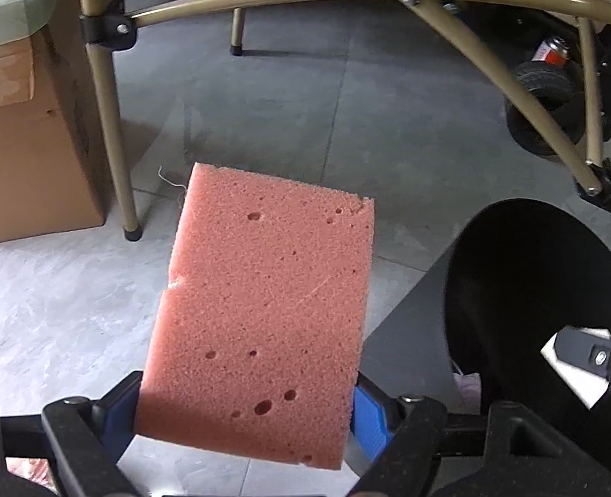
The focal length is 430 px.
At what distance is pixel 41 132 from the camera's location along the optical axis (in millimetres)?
349

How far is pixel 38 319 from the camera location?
44.1 centimetres

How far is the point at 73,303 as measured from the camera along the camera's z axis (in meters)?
0.462

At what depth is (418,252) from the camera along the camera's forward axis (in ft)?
1.964

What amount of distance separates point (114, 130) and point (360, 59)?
23.53 inches

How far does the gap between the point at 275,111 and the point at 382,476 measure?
0.670 meters

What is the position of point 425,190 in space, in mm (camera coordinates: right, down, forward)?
(192, -92, 661)

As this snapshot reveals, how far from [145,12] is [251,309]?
0.240 metres

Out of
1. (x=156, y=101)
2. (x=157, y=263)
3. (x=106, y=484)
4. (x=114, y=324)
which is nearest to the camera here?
(x=106, y=484)

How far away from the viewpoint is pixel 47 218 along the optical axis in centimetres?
46.8

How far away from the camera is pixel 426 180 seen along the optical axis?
2.204ft

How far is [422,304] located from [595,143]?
0.208 m

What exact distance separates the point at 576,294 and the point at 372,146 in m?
0.424

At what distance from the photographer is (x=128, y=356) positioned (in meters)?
0.447

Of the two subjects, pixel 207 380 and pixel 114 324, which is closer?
pixel 207 380

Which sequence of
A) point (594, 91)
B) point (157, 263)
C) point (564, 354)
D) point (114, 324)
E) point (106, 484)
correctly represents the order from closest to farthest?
point (106, 484), point (564, 354), point (594, 91), point (114, 324), point (157, 263)

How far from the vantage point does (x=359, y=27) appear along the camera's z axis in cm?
87.1

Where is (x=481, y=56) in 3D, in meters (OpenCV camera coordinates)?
(0.107, -0.113, 0.223)

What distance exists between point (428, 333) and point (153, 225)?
0.405 metres

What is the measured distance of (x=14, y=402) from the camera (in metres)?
0.387

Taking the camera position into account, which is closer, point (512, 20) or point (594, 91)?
point (594, 91)

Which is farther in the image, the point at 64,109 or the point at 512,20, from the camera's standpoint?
the point at 512,20

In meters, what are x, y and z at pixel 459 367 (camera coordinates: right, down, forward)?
(0.195, 0.144, 0.499)
